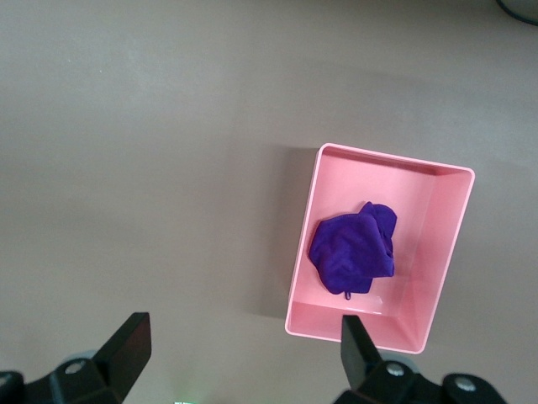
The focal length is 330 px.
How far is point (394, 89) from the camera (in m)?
0.564
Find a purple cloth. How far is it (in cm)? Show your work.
Pixel: (350, 252)
Endpoints: (316, 268), (391, 237)
Size in the image = √((391 - 316)² + (268 - 237)²) = 81 px
Actual size ≈ 14.7 cm
Distance from the camera = focal length · actual size / size in the image = 330 · 14.7 / 81 = 59.9 cm
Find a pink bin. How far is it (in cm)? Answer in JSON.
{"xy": [426, 193], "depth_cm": 59.5}
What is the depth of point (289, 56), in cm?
55.6
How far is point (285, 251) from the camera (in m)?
0.624
